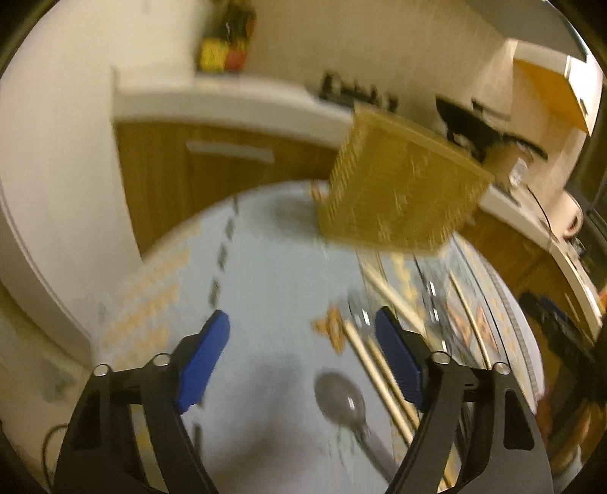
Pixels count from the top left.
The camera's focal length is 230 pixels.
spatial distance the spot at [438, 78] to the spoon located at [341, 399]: 1116 millimeters.
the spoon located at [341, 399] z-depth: 151 millimeters.
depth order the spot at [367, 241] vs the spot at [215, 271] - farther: The spot at [367, 241].
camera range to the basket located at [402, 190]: 214 millimeters.
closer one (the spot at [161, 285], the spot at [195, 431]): The spot at [195, 431].
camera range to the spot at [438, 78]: 651 millimeters.
